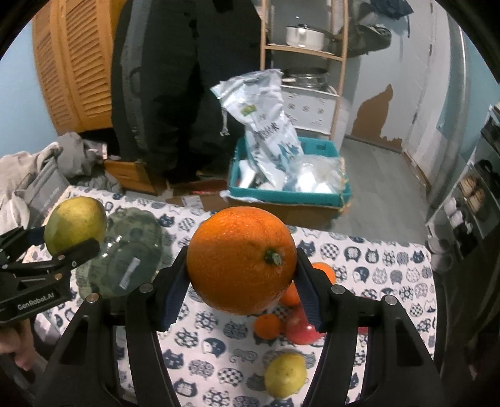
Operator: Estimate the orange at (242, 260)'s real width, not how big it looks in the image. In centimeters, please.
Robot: Roughly 5.6 cm.
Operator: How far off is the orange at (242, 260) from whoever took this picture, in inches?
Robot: Roughly 3.3 in.
